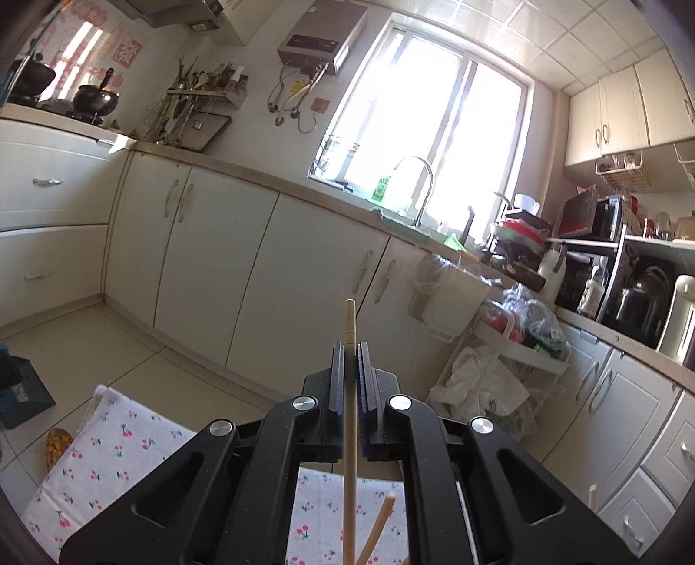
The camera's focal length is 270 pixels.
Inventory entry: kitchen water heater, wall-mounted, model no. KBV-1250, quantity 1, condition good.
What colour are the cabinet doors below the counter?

White or off-white

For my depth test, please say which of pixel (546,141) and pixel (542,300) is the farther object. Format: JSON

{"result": "pixel (546,141)"}

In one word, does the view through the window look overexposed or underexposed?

Overexposed

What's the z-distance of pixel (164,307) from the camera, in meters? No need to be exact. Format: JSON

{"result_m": 0.87}

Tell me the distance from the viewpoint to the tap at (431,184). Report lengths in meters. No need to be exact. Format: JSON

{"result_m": 1.29}

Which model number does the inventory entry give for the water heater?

The entry gives the model number as KBV-1250.

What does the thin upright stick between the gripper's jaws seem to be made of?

Light-coloured wood

